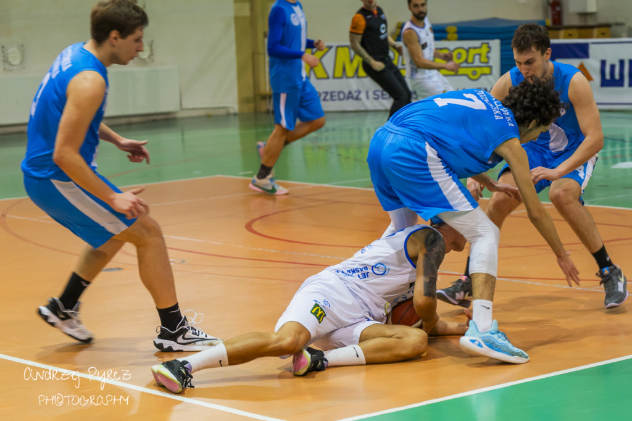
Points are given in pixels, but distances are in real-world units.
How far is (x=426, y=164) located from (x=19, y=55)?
26.0 meters

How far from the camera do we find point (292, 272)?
11.3m

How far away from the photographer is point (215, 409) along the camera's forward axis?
22.2 feet

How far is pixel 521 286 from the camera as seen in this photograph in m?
10.5

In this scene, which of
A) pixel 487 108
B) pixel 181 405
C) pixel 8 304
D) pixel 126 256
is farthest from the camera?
pixel 126 256

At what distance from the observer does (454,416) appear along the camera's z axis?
6444 mm

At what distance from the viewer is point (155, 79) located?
119ft

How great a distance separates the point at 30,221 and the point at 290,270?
460cm

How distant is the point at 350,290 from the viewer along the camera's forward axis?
8095mm

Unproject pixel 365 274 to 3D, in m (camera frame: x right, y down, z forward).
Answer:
(0.24, 0.31, 8.18)

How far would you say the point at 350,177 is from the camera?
1991cm

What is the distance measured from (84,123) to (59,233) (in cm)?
681

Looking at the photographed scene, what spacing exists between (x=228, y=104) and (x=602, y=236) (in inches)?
1062

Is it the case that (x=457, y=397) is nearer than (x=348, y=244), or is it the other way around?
(x=457, y=397)

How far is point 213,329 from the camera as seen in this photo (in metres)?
8.95

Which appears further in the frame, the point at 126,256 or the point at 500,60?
the point at 500,60

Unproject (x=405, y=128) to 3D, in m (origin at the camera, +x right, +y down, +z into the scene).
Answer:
(0.45, -0.42, 8.40)

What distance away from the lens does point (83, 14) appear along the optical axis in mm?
34668

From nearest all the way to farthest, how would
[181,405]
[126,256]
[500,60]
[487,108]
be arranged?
[181,405] → [487,108] → [126,256] → [500,60]

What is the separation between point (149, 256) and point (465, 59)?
28.3 m

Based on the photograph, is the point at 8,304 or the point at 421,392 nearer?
the point at 421,392

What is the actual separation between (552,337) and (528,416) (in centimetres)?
220

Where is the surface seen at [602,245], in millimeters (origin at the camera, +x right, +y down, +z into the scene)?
(1706, 207, 9876)
